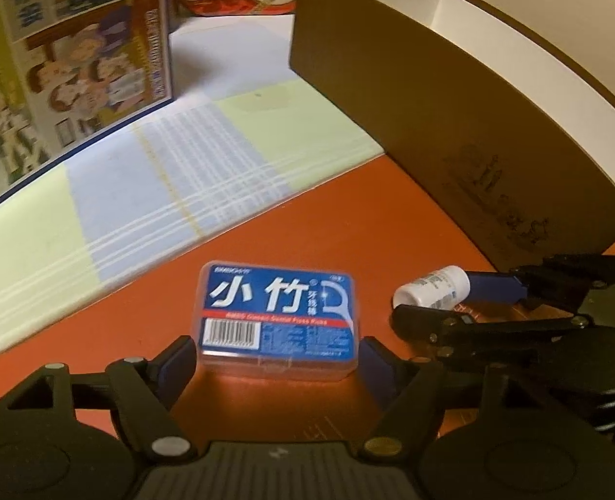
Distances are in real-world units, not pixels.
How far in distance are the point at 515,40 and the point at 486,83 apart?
0.26m

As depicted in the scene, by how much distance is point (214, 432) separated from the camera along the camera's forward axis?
16.3 centimetres

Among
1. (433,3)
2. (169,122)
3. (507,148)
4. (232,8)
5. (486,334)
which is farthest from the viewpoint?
(232,8)

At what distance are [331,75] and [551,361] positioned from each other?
29.8 centimetres

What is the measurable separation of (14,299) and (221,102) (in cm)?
24.0

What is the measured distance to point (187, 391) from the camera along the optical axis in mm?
172

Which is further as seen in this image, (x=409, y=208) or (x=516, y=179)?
(x=409, y=208)

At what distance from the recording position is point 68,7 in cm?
16.0

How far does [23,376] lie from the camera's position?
15.3 centimetres

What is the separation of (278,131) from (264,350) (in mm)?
199

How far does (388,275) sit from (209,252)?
115 mm

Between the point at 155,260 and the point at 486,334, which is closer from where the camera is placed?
the point at 486,334

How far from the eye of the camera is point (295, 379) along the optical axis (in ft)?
0.60

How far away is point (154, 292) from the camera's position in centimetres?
20.1

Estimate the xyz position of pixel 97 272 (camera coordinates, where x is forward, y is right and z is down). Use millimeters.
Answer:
(199, -130, 14)

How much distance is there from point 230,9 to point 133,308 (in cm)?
44.6

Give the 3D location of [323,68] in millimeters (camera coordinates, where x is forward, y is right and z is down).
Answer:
(318, 18, -173)

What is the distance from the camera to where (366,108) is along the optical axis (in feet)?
0.98

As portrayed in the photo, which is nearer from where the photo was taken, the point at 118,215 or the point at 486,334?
the point at 486,334

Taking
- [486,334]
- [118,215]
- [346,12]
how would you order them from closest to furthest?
[486,334] < [118,215] < [346,12]

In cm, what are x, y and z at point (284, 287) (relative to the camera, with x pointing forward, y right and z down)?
(18.2, -1.2, 1.9)

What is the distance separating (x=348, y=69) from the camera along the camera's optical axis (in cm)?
29.1

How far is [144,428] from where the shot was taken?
2.52 inches
